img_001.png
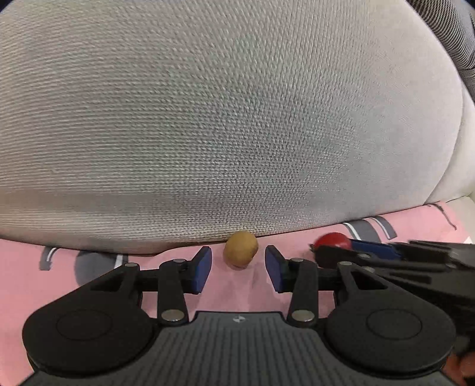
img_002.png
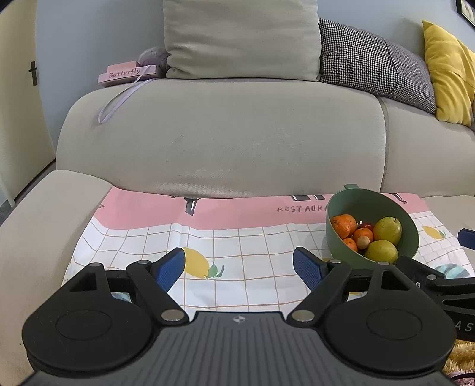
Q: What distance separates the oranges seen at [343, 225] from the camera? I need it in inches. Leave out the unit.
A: 14.5
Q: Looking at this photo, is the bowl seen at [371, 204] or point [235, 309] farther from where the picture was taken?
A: bowl seen at [371, 204]
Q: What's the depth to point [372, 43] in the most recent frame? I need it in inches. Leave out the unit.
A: 18.6
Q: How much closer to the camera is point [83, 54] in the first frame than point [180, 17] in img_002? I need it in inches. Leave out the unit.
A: 13.6
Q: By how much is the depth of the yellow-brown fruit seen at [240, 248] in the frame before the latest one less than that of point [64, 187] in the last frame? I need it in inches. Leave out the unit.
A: 11.0
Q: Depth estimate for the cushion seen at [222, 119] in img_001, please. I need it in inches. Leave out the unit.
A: 4.8
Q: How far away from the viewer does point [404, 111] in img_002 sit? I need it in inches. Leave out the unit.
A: 20.9
